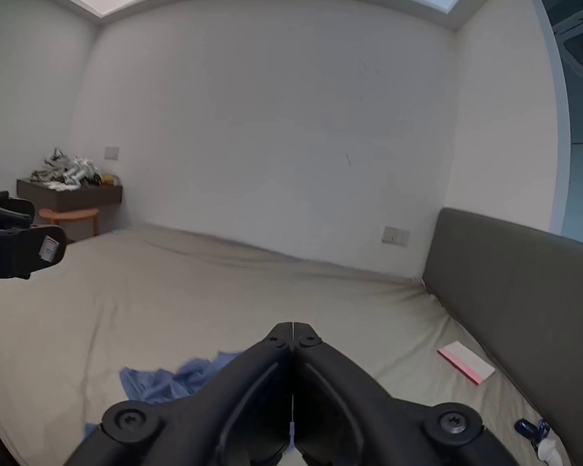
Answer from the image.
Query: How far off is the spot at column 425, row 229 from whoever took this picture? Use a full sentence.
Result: The spot at column 425, row 229 is at a depth of 53.5 inches.
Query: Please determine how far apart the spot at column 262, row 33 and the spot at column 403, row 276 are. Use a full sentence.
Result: The spot at column 403, row 276 lies at a distance from the spot at column 262, row 33 of about 74.9 inches.
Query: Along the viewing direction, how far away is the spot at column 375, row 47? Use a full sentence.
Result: From the viewpoint of this photo, the spot at column 375, row 47 is 45.1 inches away.
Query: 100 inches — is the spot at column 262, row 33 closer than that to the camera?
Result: Yes.
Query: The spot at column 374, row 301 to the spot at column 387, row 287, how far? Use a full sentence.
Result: The segment joining the spot at column 374, row 301 and the spot at column 387, row 287 has a length of 8.9 inches.
